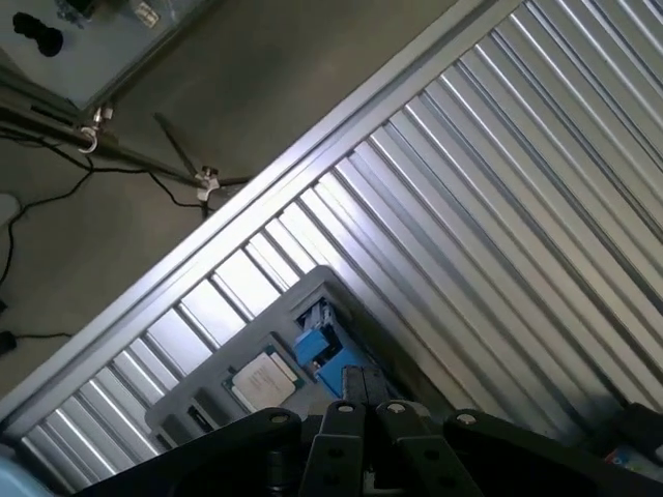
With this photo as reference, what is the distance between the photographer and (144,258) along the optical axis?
3.871 feet

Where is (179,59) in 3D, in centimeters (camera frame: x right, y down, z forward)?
(-43.0, -55.2, 115.2)

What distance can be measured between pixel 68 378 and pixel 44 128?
0.224 meters

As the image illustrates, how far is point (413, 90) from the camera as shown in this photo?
0.348 metres

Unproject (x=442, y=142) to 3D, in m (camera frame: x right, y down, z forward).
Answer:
(0.096, -0.095, 0.350)

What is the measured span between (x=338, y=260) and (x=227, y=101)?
96.0 centimetres

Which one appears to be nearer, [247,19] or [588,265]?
[588,265]

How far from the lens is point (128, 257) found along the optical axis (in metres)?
1.180

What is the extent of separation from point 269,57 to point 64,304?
0.934 m

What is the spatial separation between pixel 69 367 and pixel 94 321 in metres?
0.047

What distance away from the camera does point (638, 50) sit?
35.0 cm

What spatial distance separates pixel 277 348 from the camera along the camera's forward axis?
338 millimetres

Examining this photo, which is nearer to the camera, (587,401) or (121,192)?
(587,401)

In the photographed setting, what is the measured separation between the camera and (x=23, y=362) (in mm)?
1189

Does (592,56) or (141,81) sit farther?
(141,81)

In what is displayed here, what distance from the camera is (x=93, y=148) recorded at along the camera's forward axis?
41.9 centimetres

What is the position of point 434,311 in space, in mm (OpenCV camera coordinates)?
(90, 50, 353)

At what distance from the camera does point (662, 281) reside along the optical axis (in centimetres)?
35.1

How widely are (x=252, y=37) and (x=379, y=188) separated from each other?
3.320 ft

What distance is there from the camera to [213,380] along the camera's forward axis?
1.139ft

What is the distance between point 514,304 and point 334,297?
0.530 ft
